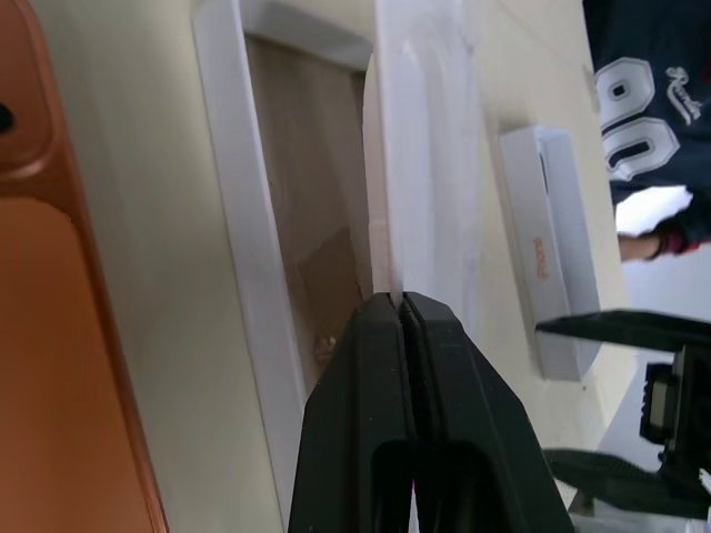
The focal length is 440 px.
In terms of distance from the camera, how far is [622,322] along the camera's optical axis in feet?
0.714

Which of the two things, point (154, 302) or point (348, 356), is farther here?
point (154, 302)

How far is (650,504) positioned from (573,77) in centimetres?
50.4

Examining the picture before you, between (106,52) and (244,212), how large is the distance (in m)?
0.054

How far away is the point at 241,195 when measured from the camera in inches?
5.20

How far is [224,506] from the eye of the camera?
12.2cm

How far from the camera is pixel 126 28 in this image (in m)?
0.116

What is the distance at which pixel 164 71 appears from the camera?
123 mm

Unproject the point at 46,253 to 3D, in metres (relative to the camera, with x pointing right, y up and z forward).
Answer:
(-0.063, 0.003, 0.088)

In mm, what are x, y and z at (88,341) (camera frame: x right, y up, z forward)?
(-57, -16, 91)

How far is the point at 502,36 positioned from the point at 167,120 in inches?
12.41

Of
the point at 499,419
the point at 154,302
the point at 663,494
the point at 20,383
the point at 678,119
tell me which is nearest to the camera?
the point at 499,419

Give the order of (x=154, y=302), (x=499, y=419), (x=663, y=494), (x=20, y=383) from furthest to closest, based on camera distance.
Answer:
(x=663, y=494)
(x=154, y=302)
(x=20, y=383)
(x=499, y=419)

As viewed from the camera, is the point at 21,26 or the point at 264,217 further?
the point at 264,217

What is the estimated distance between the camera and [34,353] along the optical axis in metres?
0.084

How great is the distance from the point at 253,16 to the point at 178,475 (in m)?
0.140

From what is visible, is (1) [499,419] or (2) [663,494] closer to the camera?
(1) [499,419]

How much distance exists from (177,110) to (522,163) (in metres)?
0.259

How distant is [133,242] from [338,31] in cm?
11.6

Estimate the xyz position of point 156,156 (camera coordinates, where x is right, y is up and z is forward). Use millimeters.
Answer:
(-55, 31, 118)

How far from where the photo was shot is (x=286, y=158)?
149mm

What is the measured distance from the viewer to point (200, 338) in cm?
12.3

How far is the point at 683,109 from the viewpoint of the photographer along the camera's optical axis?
704 mm
